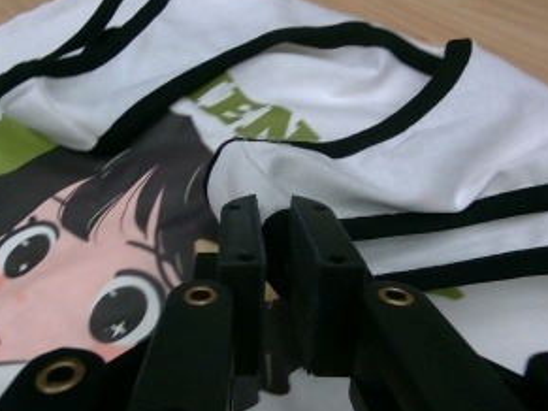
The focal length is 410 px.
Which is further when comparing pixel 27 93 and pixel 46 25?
pixel 46 25

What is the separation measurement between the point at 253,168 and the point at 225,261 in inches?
1.64

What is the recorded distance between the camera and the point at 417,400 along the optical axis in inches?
2.09

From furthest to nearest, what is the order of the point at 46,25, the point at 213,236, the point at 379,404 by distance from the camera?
1. the point at 46,25
2. the point at 213,236
3. the point at 379,404

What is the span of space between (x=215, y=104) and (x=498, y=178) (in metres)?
0.106

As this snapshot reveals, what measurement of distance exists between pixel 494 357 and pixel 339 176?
0.068 meters

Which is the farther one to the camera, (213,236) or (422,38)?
(422,38)

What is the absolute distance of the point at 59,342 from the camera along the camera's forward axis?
0.119m

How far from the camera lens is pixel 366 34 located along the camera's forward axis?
195mm

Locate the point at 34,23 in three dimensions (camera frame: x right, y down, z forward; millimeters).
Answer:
(-134, -102, 215)

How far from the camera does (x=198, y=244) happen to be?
0.464ft

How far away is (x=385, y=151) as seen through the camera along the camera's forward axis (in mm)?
143

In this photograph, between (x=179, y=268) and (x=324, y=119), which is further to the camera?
(x=324, y=119)

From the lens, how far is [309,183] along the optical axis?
124 mm

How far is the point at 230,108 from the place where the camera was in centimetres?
17.0

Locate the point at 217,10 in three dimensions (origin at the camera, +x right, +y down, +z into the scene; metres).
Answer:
(-0.029, -0.101, 0.208)

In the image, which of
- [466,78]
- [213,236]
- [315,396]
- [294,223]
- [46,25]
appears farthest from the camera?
[46,25]

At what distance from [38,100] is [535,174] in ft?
0.562

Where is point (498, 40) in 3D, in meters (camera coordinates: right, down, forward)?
(0.120, -0.089, 0.232)

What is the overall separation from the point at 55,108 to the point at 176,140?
47 millimetres

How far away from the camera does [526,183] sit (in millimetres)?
132

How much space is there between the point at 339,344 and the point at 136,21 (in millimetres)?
181

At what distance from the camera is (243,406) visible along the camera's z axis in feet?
0.370
